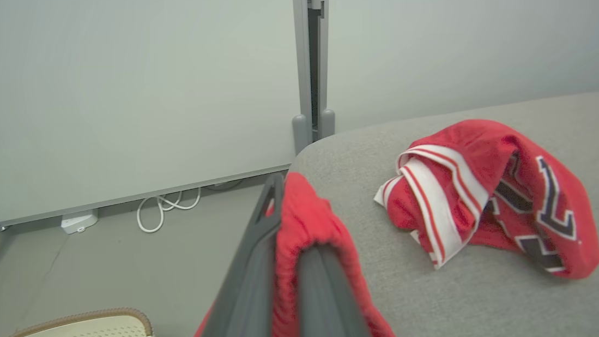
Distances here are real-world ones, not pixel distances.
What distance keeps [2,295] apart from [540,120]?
3.950 ft

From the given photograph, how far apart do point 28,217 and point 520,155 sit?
108.0 cm

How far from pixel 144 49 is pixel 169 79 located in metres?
0.073

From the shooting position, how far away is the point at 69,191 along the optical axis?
0.682m

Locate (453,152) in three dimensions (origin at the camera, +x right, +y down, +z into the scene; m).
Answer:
(0.131, -0.014, 0.231)

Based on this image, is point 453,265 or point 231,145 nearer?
point 453,265

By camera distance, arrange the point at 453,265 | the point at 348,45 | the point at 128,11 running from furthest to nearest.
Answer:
the point at 348,45, the point at 128,11, the point at 453,265

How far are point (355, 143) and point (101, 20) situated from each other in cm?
52.4

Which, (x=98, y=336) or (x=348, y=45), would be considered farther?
(x=348, y=45)

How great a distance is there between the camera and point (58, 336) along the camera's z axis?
41.8 centimetres

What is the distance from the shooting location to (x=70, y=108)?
55.5cm

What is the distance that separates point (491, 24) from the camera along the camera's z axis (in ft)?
2.140

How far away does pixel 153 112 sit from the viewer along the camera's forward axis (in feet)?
1.993

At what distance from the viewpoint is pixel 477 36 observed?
66.6cm

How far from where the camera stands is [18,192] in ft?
2.118

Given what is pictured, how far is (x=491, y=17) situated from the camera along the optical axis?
0.640 meters

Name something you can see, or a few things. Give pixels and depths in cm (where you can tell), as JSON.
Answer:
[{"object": "jersey", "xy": [491, 192], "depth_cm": 19.2}, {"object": "shorts", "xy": [306, 220]}]

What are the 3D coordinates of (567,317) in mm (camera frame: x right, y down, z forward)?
(203, 112, 195)
